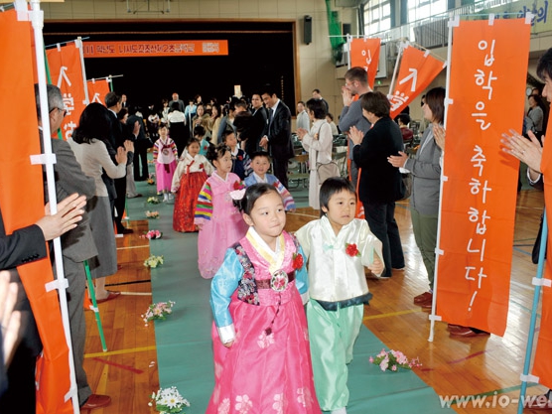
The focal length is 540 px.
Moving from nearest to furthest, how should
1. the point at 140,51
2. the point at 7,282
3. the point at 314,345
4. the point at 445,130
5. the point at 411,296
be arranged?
the point at 7,282
the point at 314,345
the point at 445,130
the point at 411,296
the point at 140,51

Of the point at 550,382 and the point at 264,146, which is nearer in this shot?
the point at 550,382

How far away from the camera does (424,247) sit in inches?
154

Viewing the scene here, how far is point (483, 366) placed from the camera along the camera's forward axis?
3.09 m

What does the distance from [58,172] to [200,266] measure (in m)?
2.43

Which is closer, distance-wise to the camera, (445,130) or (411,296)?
(445,130)

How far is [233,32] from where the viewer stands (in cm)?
1706

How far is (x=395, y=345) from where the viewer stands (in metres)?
3.41

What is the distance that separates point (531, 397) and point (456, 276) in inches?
33.4

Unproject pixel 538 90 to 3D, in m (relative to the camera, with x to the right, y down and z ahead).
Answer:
(4.35, -1.92, 8.86)

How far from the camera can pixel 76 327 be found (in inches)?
105

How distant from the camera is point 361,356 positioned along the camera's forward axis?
10.8 ft

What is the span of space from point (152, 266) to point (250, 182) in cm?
152

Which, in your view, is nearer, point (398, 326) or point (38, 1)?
point (38, 1)

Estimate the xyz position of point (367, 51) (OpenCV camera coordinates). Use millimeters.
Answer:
(1027, -1743, 6034)

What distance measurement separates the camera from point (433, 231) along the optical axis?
12.5ft

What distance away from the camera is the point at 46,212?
7.48 ft

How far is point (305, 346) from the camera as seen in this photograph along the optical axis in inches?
92.7

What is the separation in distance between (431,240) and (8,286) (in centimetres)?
276

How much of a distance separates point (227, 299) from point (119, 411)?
105 cm

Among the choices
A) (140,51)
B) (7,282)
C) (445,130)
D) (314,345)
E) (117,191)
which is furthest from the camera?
(140,51)

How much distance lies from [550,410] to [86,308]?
128 inches

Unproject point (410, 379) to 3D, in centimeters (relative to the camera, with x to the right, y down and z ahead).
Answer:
(74, 96, 298)
